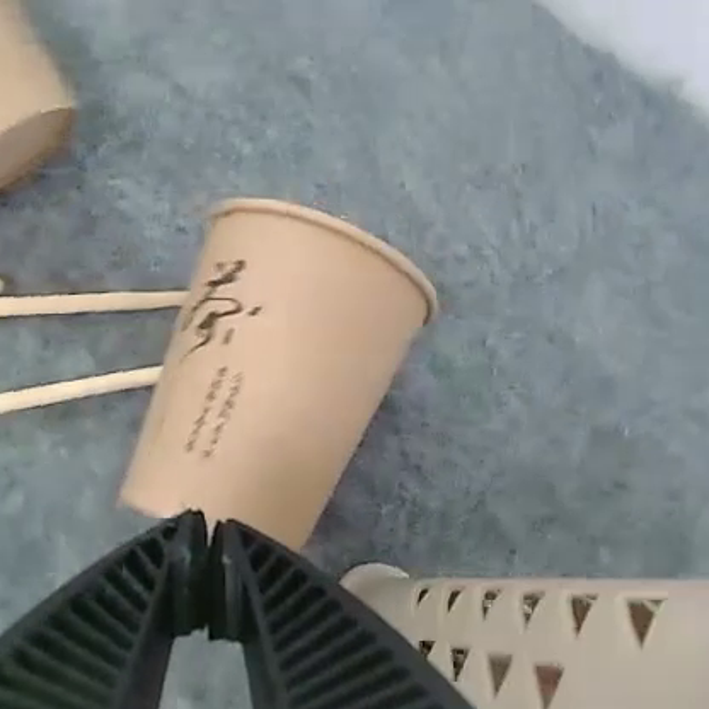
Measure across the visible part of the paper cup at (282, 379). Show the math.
True size: about 6.0 cm
Endpoints: (168, 341), (373, 411)
Size in pixels = sqrt((373 - 168)^2 + (411 - 341)^2) = 217 px
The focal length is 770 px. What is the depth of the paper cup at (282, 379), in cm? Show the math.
Depth = focal length * true size / size in pixels = 770 * 6.0 / 217 = 21.3 cm
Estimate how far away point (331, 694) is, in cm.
9.1
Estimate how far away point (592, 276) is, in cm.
31.6
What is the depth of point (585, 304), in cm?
31.2
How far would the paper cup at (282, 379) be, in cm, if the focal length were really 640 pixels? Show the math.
Depth = focal length * true size / size in pixels = 640 * 6.0 / 217 = 17.7 cm
